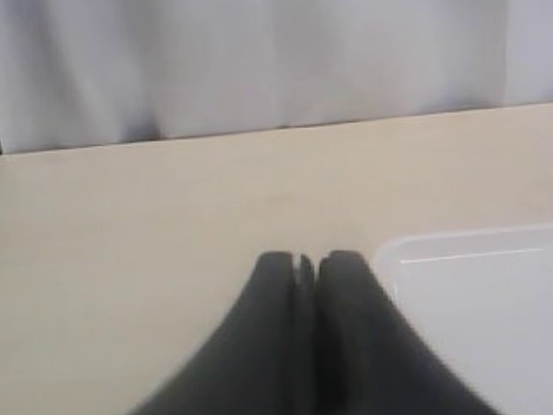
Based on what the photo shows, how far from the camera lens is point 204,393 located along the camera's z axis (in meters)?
0.078

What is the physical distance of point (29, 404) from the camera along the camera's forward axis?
464 mm

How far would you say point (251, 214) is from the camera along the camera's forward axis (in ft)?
2.023

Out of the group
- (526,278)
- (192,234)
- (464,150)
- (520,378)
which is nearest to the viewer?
(520,378)

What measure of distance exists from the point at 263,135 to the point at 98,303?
0.839 ft

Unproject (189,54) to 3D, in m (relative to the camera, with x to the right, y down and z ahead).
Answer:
(-0.075, -0.131, 0.704)

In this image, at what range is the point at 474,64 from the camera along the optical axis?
2.338ft

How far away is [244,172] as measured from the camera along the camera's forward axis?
0.679 metres

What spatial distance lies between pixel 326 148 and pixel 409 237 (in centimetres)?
17.8

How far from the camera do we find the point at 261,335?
0.090 meters

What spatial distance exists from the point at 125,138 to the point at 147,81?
62 mm

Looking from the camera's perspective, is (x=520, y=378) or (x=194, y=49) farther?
(x=194, y=49)

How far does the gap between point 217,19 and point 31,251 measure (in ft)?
0.781

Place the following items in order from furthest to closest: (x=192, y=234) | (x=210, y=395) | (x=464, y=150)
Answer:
(x=464, y=150) → (x=192, y=234) → (x=210, y=395)

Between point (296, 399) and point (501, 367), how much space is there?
0.387 metres

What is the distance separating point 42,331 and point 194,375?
18.16 inches

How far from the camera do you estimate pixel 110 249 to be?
0.594 m

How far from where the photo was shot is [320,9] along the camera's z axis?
680 millimetres

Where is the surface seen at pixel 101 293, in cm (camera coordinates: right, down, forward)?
(-11.2, 5.4, 54.9)

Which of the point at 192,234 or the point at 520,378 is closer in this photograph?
the point at 520,378

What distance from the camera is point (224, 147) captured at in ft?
2.382

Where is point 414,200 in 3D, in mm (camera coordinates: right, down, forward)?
(101, -5, 606)

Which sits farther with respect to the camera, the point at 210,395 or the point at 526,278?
the point at 526,278
